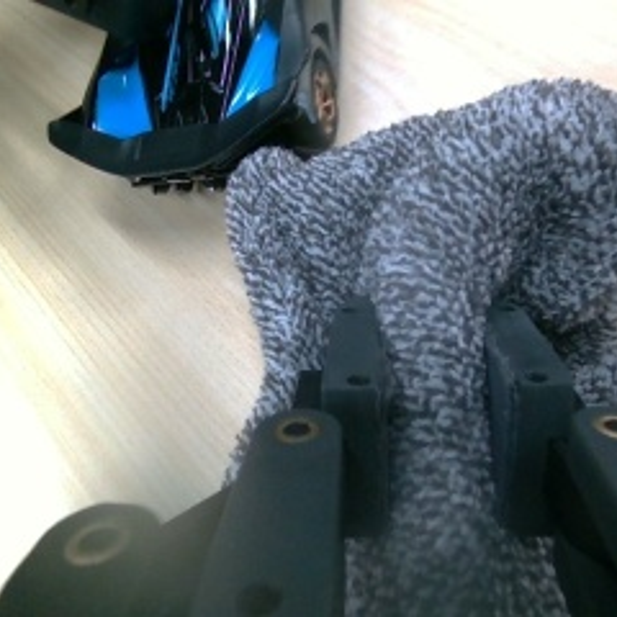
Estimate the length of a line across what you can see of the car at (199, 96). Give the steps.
Actual size ≈ 6.6 cm
Endpoints: (86, 96), (335, 96)
Size in pixels = 335 - 86 = 249 px
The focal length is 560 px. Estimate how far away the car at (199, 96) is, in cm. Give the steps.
Distance from the camera = focal length · actual size / size in pixels = 560 · 6.6 / 249 = 14.8 cm
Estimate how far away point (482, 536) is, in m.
0.072
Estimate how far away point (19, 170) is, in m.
0.188
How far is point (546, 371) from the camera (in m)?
0.070
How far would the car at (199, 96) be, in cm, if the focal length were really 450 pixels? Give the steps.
Distance from the camera = focal length · actual size / size in pixels = 450 · 6.6 / 249 = 11.9 cm
